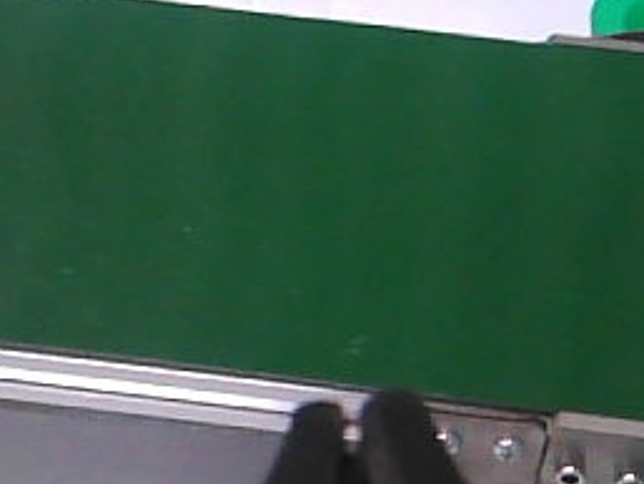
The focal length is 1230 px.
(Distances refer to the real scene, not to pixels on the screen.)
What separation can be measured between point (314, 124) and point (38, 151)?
0.082 m

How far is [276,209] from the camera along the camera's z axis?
0.349 metres

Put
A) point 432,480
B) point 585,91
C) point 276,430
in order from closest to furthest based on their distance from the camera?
1. point 432,480
2. point 276,430
3. point 585,91

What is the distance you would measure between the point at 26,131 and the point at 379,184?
0.106m

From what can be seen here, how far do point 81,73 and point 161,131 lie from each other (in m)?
0.037

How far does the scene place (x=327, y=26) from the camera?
40.7 centimetres

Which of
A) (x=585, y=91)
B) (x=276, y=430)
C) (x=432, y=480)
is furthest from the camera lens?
(x=585, y=91)

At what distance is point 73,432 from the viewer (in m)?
0.376

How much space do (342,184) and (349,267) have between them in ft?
0.106

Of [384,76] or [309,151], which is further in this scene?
[384,76]

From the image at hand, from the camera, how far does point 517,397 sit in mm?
307

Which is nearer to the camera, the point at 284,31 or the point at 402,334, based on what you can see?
the point at 402,334

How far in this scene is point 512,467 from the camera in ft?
1.021

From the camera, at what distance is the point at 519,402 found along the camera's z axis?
0.306 m

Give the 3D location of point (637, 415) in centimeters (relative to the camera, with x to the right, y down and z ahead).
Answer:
(7.7, 4.2, 30.4)

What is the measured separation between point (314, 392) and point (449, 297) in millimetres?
47

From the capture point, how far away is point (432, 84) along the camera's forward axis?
39.0 cm

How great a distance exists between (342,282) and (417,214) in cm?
3.4

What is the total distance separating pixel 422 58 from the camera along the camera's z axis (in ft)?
1.307

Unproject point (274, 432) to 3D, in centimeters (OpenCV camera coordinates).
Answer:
(-1.2, 4.9, 32.1)

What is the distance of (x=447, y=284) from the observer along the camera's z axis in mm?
333

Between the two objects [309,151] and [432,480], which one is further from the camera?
[309,151]

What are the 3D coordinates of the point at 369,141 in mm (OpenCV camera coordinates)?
(14, -30, 371)
